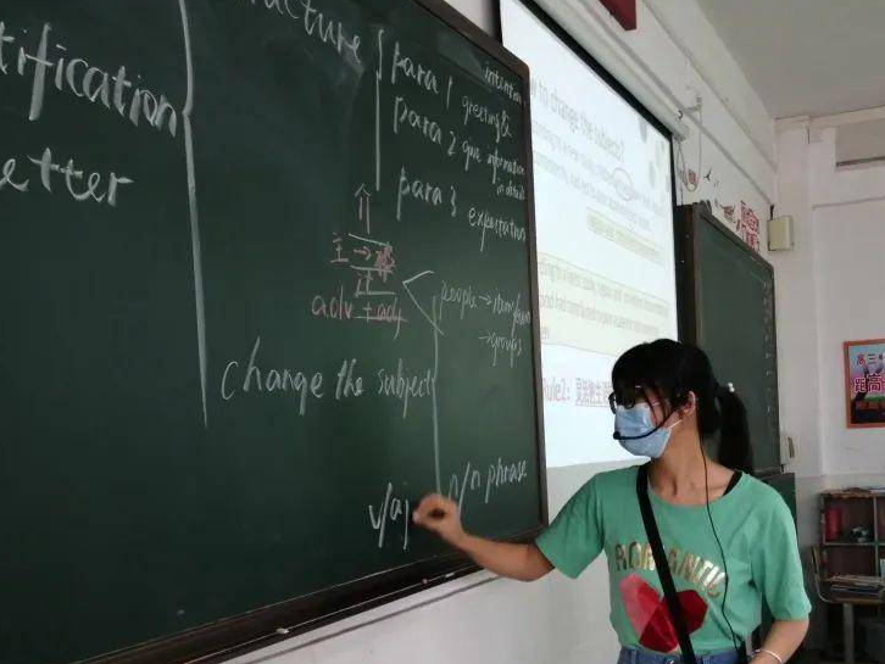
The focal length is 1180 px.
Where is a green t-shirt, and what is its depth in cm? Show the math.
Position in the image: (689, 559)
Edges: (541, 536), (802, 582)
Size in the image = √((802 − 541)² + (582 − 536)²) = 265 px
Physical size ≈ 58.2 cm
Depth = focal length × physical size ÷ size in the image = 1180 × 58.2 ÷ 265 = 259.2 cm
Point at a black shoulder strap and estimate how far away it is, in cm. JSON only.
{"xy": [664, 574], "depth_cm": 259.9}
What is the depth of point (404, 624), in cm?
272.3
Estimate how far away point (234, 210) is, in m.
2.203
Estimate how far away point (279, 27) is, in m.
2.305
